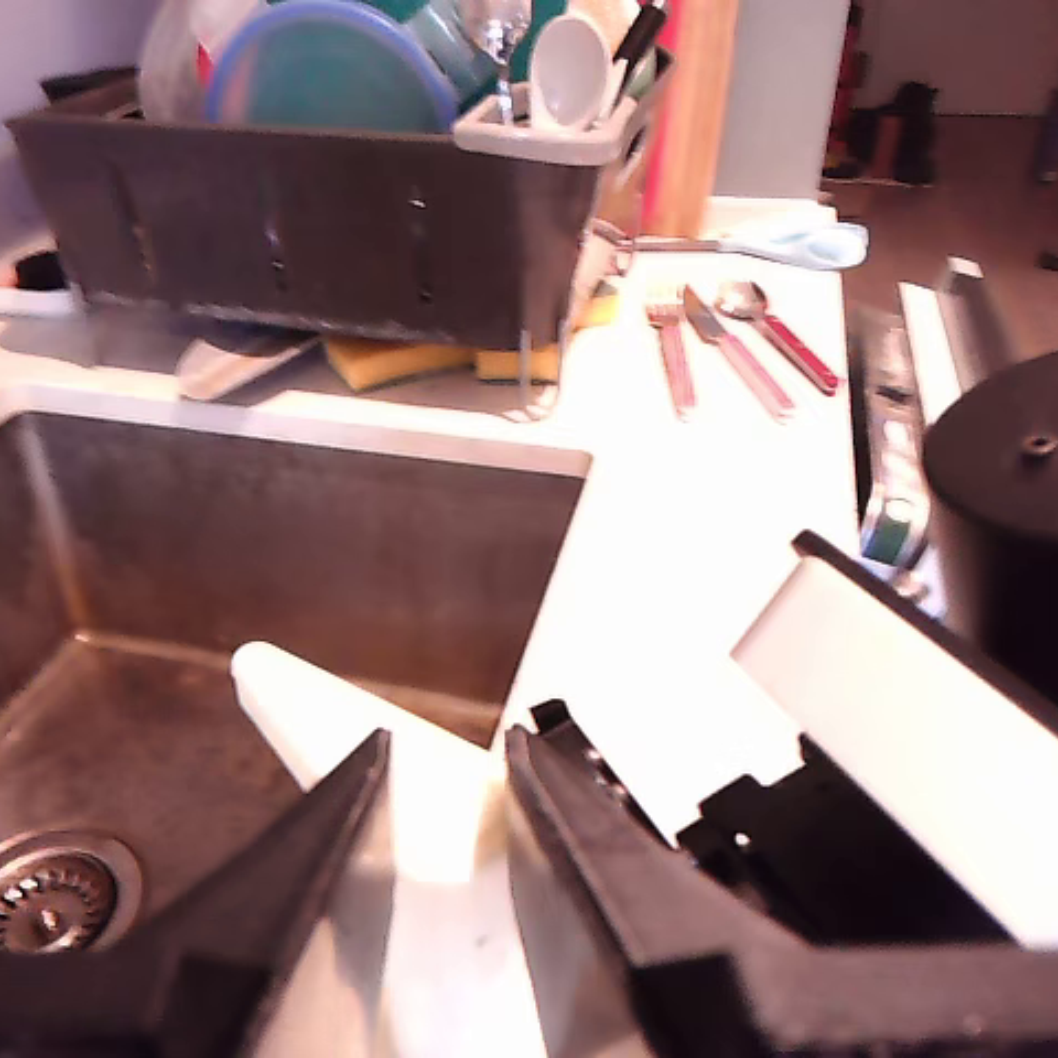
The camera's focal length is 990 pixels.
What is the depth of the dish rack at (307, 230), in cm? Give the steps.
Physical size ≈ 32.9 cm
Edges: (51, 226), (595, 201)
Size in the image = √((595 − 51)² + (226 − 201)²) = 545 px
Depth = focal length × physical size / size in the image = 990 × 32.9 / 545 = 59.8 cm
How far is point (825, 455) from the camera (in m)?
0.551
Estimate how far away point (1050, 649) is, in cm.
16.8
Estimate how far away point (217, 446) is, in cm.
64.6
